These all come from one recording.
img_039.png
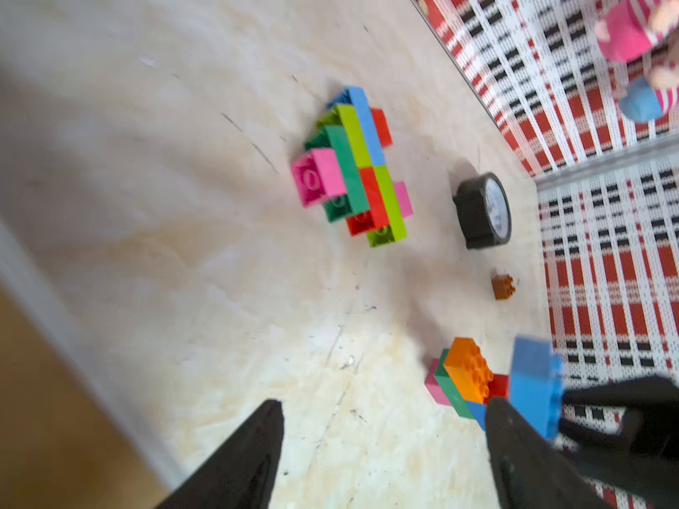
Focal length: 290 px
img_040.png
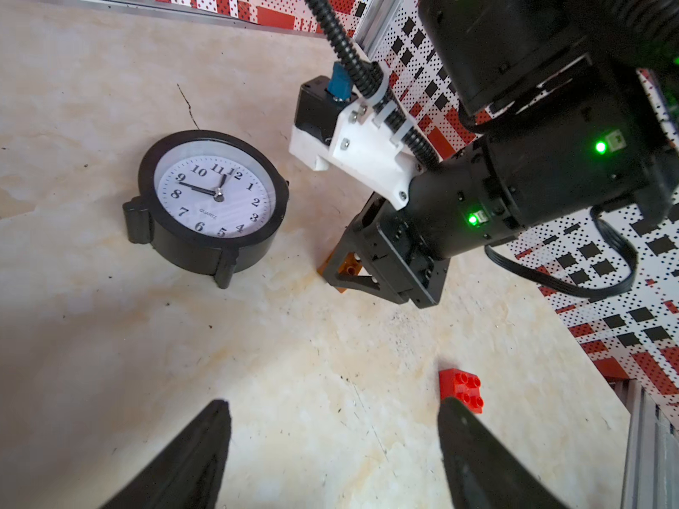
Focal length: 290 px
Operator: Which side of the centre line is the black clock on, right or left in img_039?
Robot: Right.
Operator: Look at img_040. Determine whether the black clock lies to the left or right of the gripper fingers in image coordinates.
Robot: Left.
